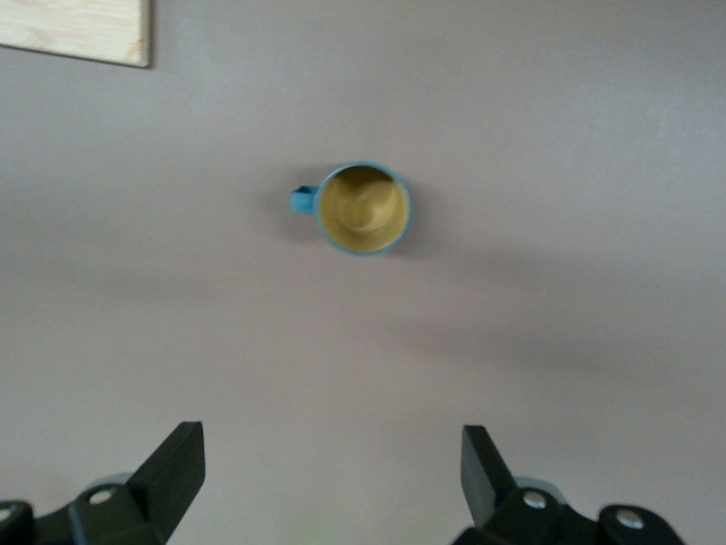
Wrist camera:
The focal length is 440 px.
Question: Tell me the distance from the viewpoint to the spot at (532, 154). Measure in centimetres. Number only.
Answer: 45.6

Question: Where along the depth axis is the spot at (227, 185), counting from the camera? Measure in centimetres. Number only.
Answer: 47.0

Question: Can you tell me which is farther away, the spot at (160, 488) or the spot at (252, 66)?
Answer: spot at (252, 66)

Question: For this image, is the spot at (571, 152) less than 20 cm away from the camera? Write 1 for yes and 0 for no.
Answer: 0

Question: does the camera sit more than 37 cm from the spot at (685, 486)
Write 1 for yes and 0 for no.
Answer: 1

Question: From this vantage point, how far off is the spot at (327, 509)? Measure in centimetres. Number only.
Answer: 58.7

